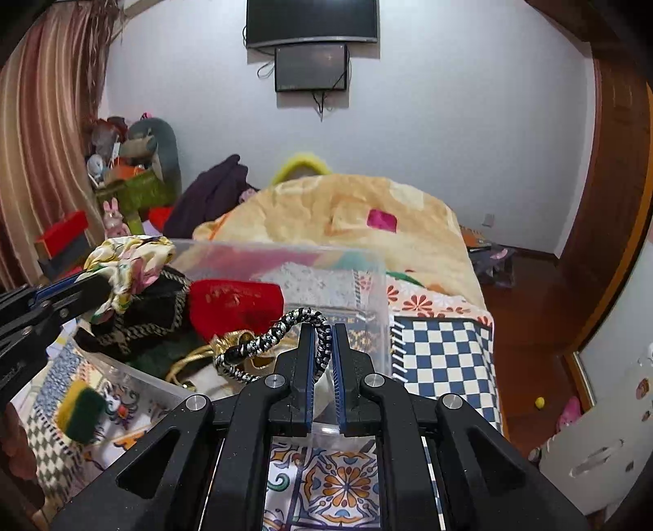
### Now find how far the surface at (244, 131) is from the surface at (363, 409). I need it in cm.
It comes to 164.2 centimeters.

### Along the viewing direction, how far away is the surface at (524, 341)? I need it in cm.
Somewhere near 94.3 centimeters.

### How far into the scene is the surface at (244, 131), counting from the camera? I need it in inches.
It's 53.1 inches away.

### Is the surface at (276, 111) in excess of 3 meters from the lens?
nope

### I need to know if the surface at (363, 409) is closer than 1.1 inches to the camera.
nope

